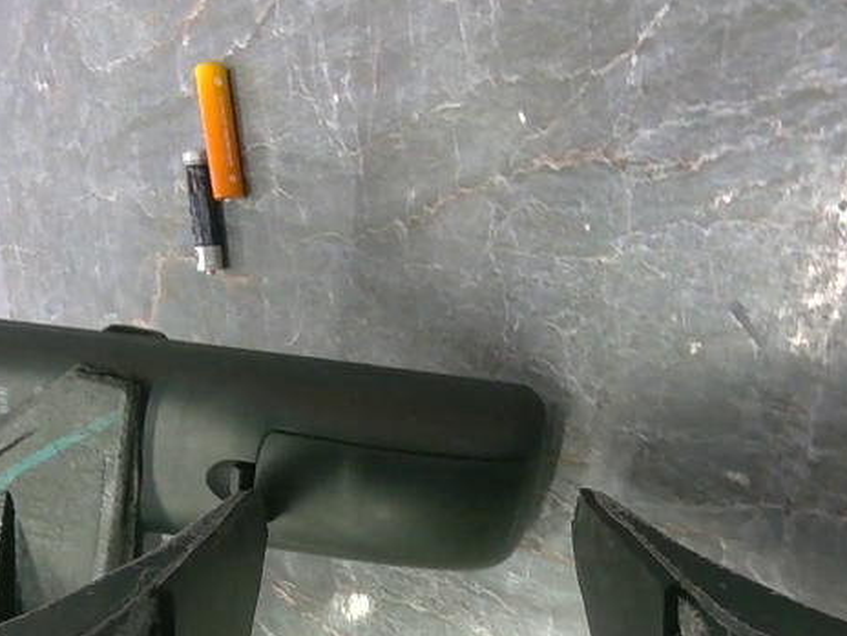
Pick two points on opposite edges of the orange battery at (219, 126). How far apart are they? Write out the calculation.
Actual size ≈ 4.2 cm
Edge pixels: (211, 63), (229, 197)
Apparent size = √((229 − 211)² + (197 − 63)²) = 135 px
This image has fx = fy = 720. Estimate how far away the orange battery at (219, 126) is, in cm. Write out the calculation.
Distance from the camera = focal length × actual size ÷ apparent size = 720 × 4.2 ÷ 135 = 22.4 cm
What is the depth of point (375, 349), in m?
0.209
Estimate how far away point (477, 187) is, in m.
0.168
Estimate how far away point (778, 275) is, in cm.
12.2
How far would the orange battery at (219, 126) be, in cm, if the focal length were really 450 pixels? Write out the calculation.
Distance from the camera = focal length × actual size ÷ apparent size = 450 × 4.2 ÷ 135 = 14.0 cm
